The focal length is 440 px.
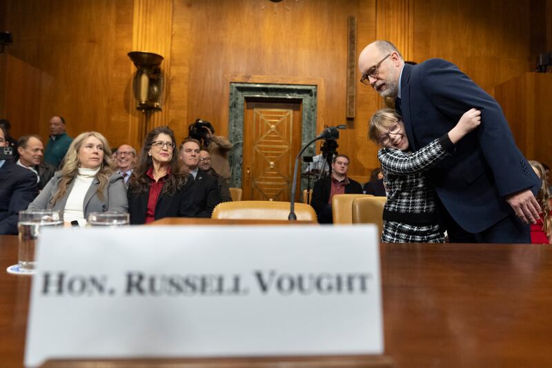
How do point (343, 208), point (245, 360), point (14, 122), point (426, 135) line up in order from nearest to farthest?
point (245, 360) < point (426, 135) < point (343, 208) < point (14, 122)

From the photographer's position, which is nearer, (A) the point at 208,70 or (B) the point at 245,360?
(B) the point at 245,360

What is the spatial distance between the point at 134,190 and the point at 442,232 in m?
2.04

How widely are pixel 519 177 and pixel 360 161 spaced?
5.41 meters

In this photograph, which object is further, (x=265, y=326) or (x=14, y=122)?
(x=14, y=122)

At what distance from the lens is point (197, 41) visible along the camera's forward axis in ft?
22.5

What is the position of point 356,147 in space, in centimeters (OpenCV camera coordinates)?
(124, -57, 686)

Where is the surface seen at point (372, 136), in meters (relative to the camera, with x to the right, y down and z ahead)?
(0.45, -0.22, 2.08)

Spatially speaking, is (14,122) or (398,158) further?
(14,122)

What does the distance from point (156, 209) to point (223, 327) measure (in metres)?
2.79

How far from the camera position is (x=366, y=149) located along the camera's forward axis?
271 inches

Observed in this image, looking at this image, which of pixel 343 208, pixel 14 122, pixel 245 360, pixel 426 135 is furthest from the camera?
pixel 14 122

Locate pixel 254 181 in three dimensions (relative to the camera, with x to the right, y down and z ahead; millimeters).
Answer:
(-335, -44, 7047)

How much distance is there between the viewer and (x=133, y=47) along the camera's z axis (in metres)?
6.55

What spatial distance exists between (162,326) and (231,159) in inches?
262

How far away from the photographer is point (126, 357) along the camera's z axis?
0.29m

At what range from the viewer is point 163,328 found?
0.29 meters

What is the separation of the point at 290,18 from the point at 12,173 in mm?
4991

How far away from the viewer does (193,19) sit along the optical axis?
22.5 ft

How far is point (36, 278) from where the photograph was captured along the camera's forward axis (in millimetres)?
295

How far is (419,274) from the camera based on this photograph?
82 cm

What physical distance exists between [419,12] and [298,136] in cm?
275

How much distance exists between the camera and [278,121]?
279 inches
